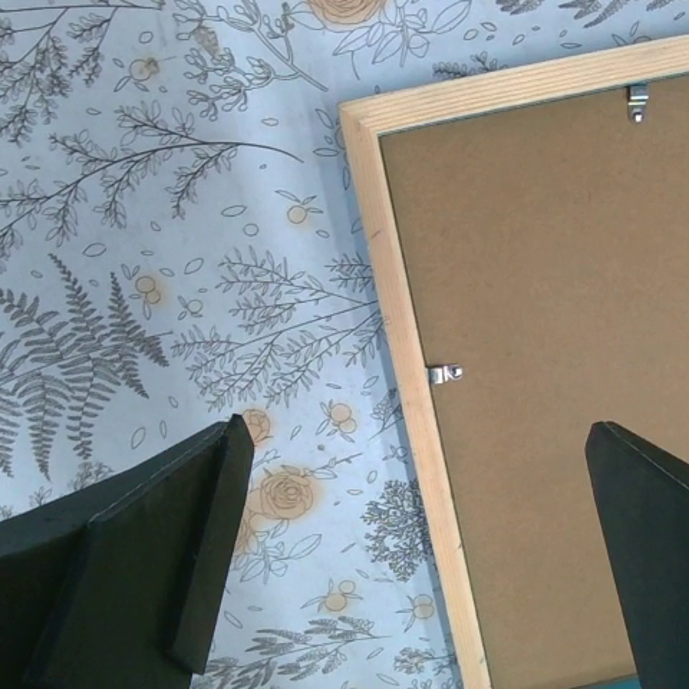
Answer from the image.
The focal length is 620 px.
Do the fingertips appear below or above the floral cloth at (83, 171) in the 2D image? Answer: below
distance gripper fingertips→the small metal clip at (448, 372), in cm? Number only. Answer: 15.4
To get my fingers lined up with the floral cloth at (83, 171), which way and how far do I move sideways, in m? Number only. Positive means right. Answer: -0.152
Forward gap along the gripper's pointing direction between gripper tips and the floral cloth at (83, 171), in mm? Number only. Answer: 156
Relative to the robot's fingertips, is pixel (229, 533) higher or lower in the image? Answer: lower
